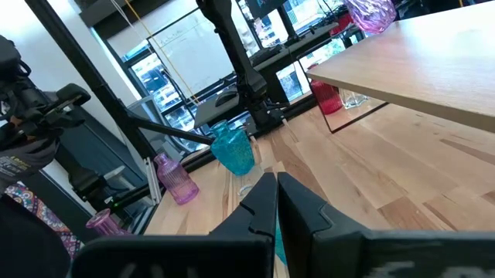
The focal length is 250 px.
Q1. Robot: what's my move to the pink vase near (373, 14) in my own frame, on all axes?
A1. To get to the pink vase near (373, 14): 193 millimeters to the right, 106 millimeters up and 371 millimeters forward.

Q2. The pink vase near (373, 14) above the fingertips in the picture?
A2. Yes.

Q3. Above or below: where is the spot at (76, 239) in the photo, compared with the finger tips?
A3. In the photo, the spot at (76, 239) is below the finger tips.

